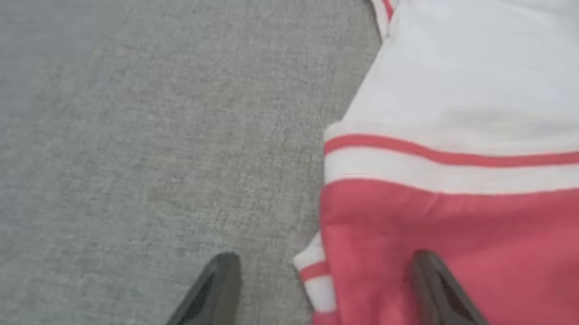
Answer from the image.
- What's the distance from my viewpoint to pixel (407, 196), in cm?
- 10.2 centimetres.
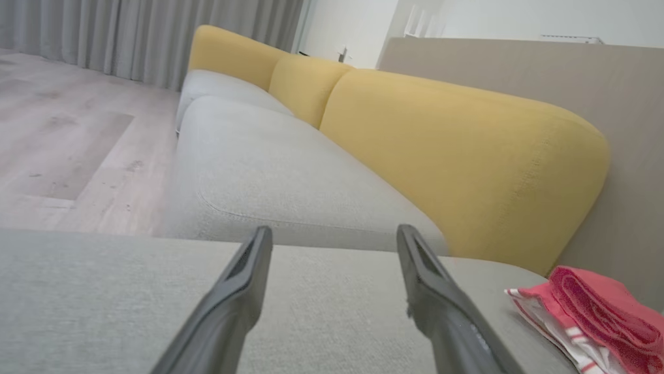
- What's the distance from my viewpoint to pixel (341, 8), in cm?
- 243.4 centimetres.
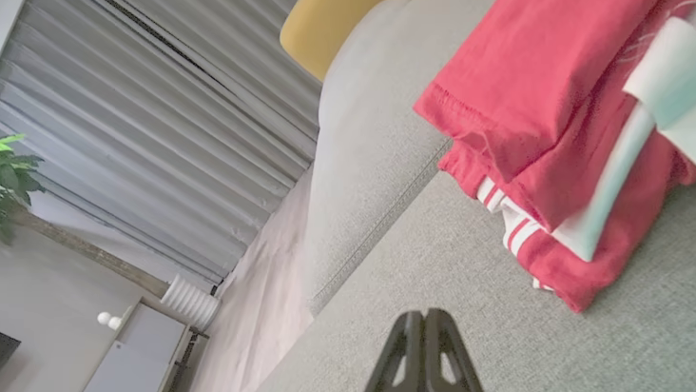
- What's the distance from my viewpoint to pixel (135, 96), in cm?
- 380.7 centimetres.
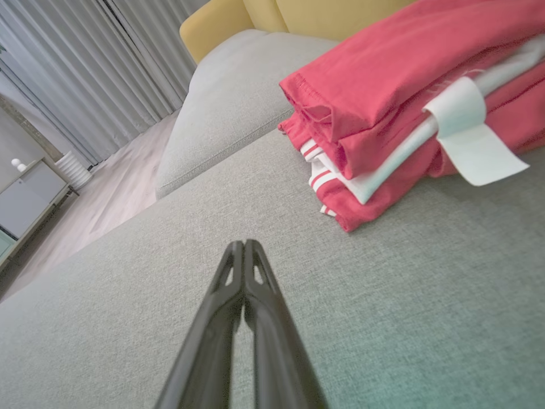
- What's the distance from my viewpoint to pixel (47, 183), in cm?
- 243.6 centimetres.
